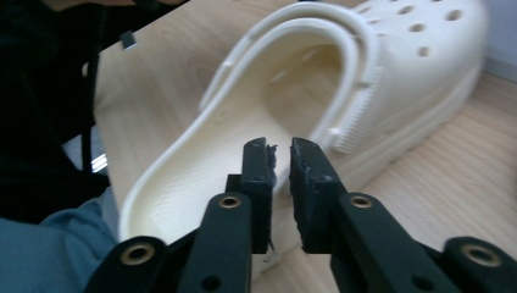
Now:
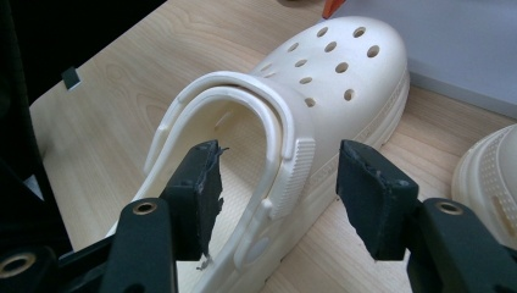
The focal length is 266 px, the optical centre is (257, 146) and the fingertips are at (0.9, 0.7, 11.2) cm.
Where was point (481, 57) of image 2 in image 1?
out of view
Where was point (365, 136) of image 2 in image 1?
[428, 105]
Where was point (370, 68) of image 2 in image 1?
[450, 30]
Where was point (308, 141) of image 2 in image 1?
[386, 76]
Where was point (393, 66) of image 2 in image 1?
[472, 34]
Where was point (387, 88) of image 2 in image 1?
[463, 57]
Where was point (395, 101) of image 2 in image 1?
[463, 80]
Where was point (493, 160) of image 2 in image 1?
out of view
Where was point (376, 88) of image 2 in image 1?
[452, 53]
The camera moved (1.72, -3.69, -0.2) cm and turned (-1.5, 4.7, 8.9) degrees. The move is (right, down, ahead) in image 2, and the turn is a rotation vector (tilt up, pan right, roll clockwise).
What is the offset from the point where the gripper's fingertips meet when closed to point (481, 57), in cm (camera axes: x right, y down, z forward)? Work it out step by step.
Same point in image 1: out of view, so can't triangulate
Depth ~ 19.6 cm
Right of the camera = (x - centre x) * depth / focal length = (481 - 257) * 19.6 / 266 = 16.5 cm
Down from the camera = (y - centre y) * depth / focal length = (57 - 146) * 19.6 / 266 = -6.6 cm
Offset = (right, down, depth) - fingertips = (16.5, -6.6, 19.6) - (0.9, 0.7, 11.2) = (15.6, -7.3, 8.4) cm
Between the fingers? no
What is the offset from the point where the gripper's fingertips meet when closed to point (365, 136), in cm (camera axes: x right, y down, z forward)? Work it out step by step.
Same point in image 1: (428, 105)
Lens distortion: small
Corrected for the turn = (428, 105) rotated by (1.5, -4.7, -8.9) degrees = (391, 77)
Shift in y = 77 - 136 = -59 px
Pixels from centre = 77 - 146 = -69 px
Depth = (focal length * move down - pixels from centre * move ahead) / shift = (266 * (-3.69) - (-69) * (-0.2)) / (-59) = (-981.54 - 13.8) / (-59) = -995.34 / (-59) = 16.9 cm
Right of the camera = (x - centre x) * depth / focal length = (365 - 257) * 16.9 / 266 = 6.9 cm
Down from the camera = (y - centre y) * depth / focal length = (136 - 146) * 16.9 / 266 = -0.6 cm
Offset = (right, down, depth) - fingertips = (6.9, -0.6, 16.9) - (0.9, 0.7, 11.2) = (6.0, -1.3, 5.7) cm
Between the fingers? no
